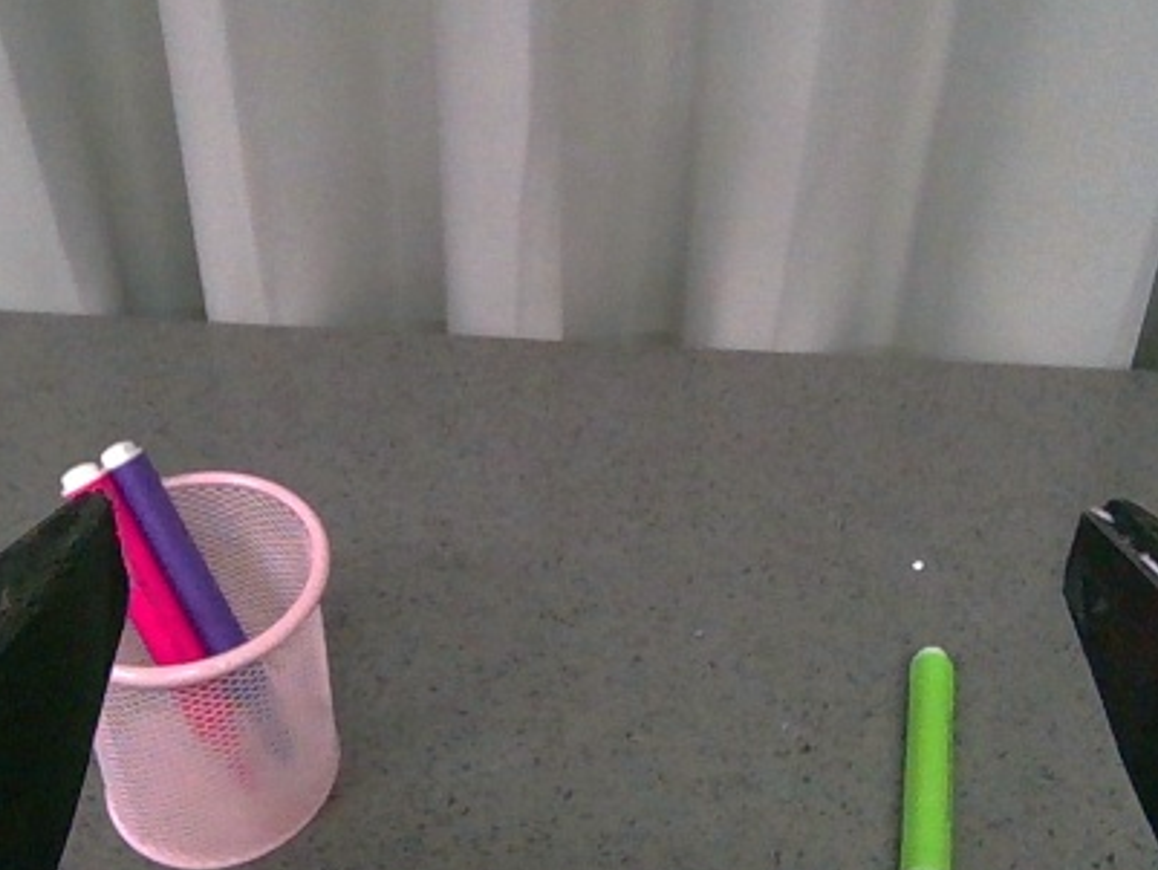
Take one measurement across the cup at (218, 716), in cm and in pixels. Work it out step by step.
True size ≈ 12.7 cm
Edges: (218, 472), (218, 868)
Size in pixels = 868 - 472 = 396 px
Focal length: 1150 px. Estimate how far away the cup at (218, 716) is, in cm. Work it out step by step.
Distance = focal length * true size / size in pixels = 1150 * 12.7 / 396 = 36.9 cm
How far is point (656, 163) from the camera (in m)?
0.645
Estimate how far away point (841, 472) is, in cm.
54.4
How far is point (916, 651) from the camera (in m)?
0.448
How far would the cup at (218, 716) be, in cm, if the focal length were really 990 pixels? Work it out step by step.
Distance = focal length * true size / size in pixels = 990 * 12.7 / 396 = 31.8 cm
